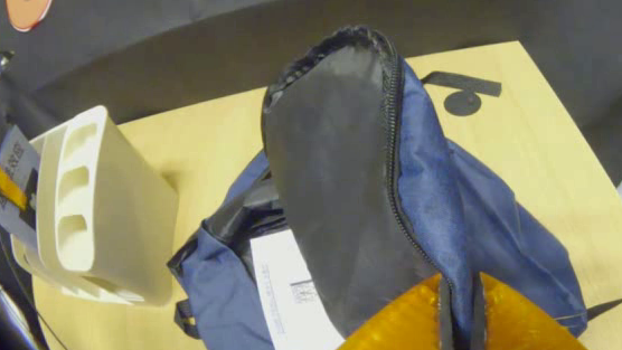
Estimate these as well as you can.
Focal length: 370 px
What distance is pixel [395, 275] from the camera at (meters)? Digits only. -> 0.15
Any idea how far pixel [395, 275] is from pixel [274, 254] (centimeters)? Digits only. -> 26
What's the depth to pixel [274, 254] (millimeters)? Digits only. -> 394
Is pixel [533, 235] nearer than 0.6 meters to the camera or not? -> yes
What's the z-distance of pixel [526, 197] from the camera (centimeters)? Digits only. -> 36
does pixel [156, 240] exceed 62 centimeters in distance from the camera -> no
